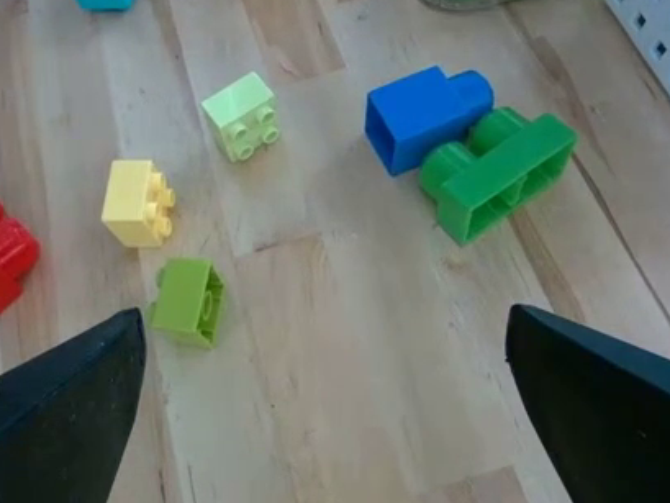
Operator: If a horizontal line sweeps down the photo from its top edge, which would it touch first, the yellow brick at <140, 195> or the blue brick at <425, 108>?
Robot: The blue brick
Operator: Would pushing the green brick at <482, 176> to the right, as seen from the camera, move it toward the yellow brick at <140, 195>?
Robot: No
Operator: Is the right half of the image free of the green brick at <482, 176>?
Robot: No
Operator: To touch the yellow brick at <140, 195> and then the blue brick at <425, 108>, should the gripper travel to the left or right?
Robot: Right
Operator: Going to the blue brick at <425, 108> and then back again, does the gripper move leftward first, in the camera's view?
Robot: No
